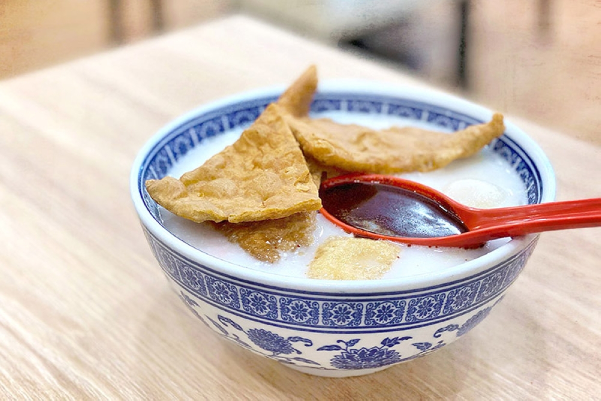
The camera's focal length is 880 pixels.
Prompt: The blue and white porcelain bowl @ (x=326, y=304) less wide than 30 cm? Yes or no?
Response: yes

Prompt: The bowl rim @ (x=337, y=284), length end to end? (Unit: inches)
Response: It comes to about 6.5 in.

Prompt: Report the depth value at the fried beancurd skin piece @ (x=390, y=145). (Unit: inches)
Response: Roughly 16.7 in from the viewpoint.

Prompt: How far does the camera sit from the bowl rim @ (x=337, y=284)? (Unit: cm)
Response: 32.1 cm, roughly.

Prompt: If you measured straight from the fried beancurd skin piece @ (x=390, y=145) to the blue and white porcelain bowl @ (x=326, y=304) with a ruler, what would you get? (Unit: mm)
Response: Estimated: 124 mm.

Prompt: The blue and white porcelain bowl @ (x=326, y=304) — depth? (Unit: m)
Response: It's about 0.325 m away.

